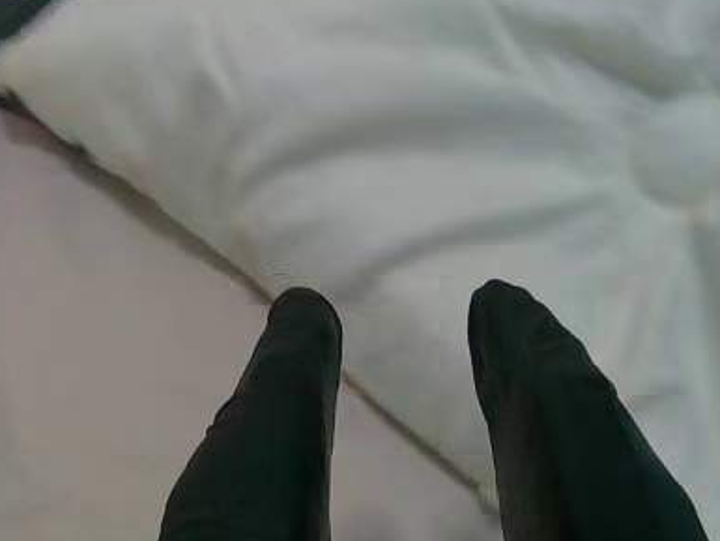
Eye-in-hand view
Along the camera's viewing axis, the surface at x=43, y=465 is 29 cm out.
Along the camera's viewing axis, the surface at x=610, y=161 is 27 cm out.
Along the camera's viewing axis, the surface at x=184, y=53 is 29 cm out.
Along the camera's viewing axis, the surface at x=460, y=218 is 26 cm out.
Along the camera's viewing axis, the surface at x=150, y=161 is 32 cm out.
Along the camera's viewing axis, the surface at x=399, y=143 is 27 cm out.
